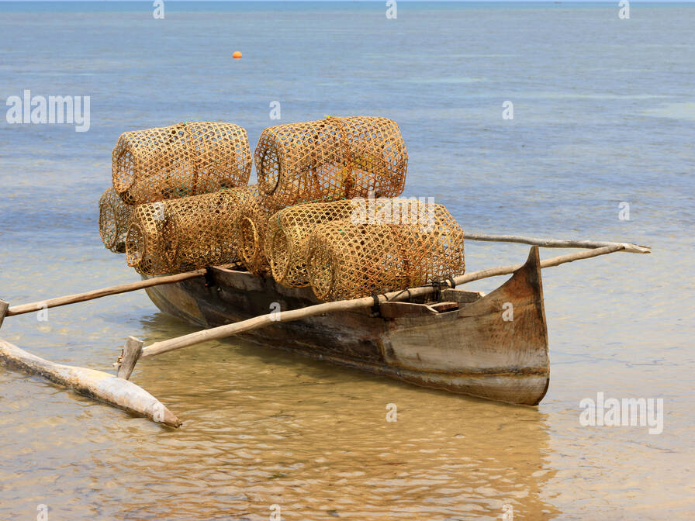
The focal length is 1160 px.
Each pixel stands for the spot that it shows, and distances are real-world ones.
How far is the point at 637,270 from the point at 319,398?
581 cm

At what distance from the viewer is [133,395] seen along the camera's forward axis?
8838mm

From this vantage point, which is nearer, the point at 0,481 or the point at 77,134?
the point at 0,481

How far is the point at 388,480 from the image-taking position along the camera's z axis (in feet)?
25.0

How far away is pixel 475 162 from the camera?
2347cm

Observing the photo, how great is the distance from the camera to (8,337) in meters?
11.5

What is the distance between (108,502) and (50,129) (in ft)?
77.2

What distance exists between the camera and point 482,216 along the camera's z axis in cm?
1758

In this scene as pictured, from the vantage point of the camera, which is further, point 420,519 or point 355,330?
point 355,330

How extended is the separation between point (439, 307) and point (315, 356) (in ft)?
5.03

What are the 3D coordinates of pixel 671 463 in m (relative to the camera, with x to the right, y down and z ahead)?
(2.22, 1.39, 7.90)

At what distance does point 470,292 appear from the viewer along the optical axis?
9471mm

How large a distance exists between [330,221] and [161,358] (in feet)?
7.19

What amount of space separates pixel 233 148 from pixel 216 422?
3.50 metres

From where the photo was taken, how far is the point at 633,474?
7721 mm

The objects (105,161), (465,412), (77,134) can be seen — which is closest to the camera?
(465,412)

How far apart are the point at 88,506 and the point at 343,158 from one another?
408 cm

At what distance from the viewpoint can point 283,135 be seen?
395 inches

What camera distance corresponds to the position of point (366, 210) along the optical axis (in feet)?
32.2

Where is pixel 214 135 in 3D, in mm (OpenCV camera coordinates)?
(-1311, -1236, 11484)

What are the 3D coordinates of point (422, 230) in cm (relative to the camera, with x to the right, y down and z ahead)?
(62, -25, 951)

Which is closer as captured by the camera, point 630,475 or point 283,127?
point 630,475

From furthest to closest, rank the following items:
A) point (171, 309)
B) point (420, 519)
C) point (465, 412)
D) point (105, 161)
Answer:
1. point (105, 161)
2. point (171, 309)
3. point (465, 412)
4. point (420, 519)
